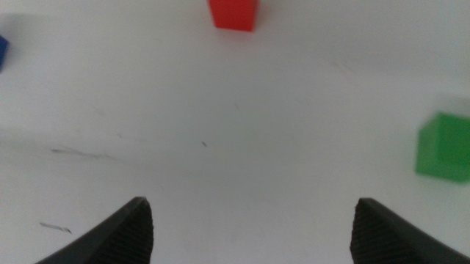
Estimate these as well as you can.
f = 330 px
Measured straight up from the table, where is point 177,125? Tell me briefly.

Measured up from the table, point 177,125 is at 0.0 cm.

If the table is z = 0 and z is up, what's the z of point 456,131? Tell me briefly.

Measured up from the table, point 456,131 is at 5.0 cm.

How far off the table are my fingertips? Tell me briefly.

The tool tip's height over the table is 24.0 cm.

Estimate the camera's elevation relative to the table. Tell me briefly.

The lens's height over the table is 36.3 cm.

